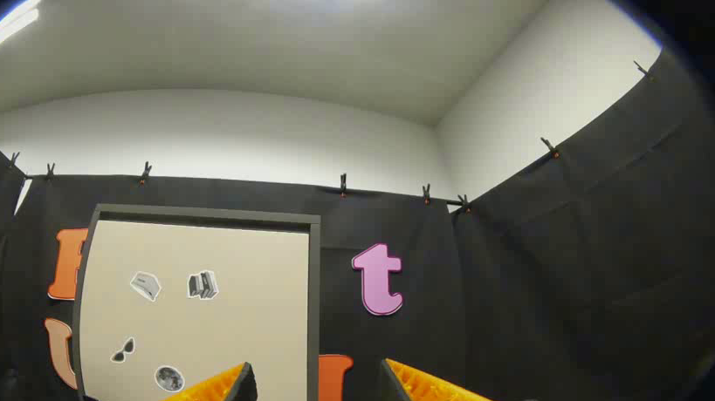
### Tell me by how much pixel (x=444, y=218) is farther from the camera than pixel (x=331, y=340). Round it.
Pixel (x=444, y=218) is 33 centimeters farther back.

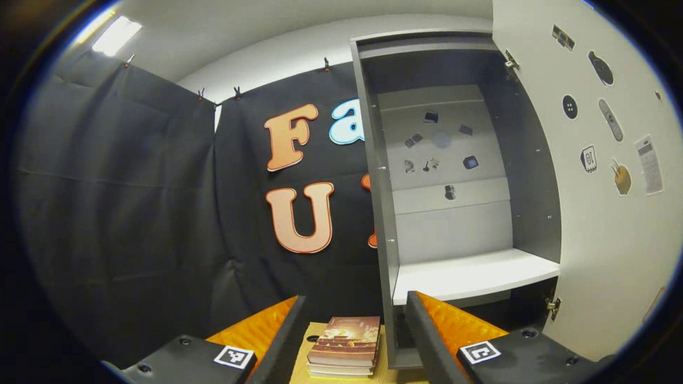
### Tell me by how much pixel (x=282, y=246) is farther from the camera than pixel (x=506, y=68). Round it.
Pixel (x=282, y=246) is 52 centimeters farther back.

